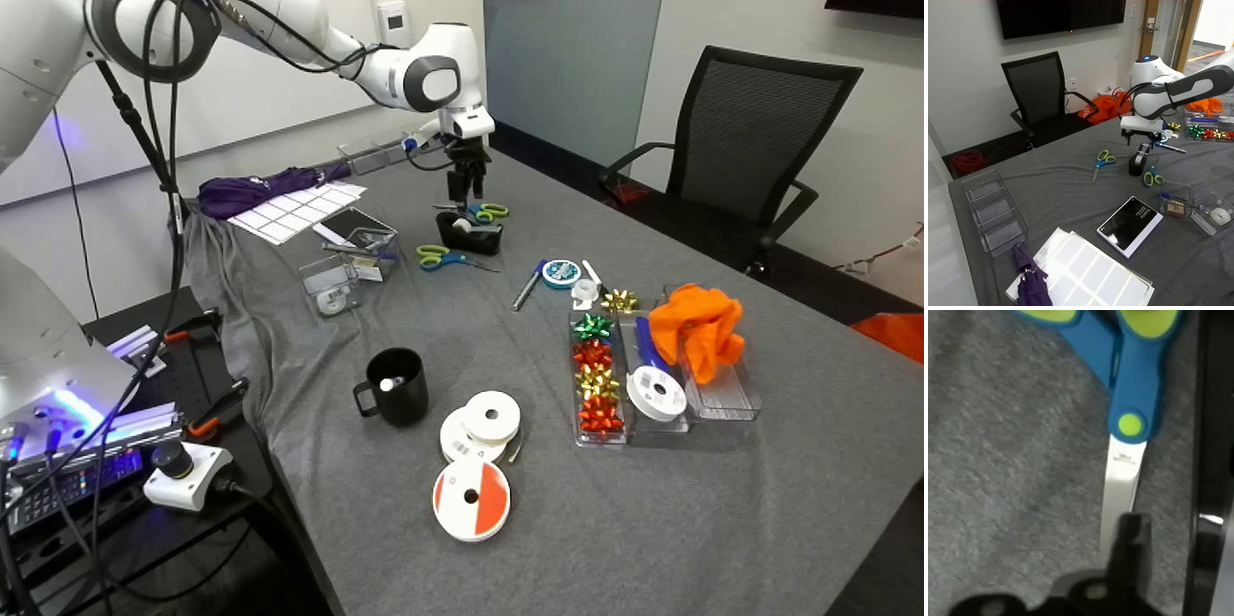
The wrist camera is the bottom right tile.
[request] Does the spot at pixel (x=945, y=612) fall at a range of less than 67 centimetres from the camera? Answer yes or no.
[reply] yes
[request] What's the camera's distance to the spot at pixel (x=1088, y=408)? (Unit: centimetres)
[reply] 25.9 centimetres
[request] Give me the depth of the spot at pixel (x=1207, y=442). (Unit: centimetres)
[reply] 20.4 centimetres
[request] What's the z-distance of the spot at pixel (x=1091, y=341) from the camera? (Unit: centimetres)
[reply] 23.9 centimetres
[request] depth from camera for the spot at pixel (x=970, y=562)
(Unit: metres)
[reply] 0.312 metres
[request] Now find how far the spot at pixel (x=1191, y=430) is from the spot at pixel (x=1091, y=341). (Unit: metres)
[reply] 0.057 metres
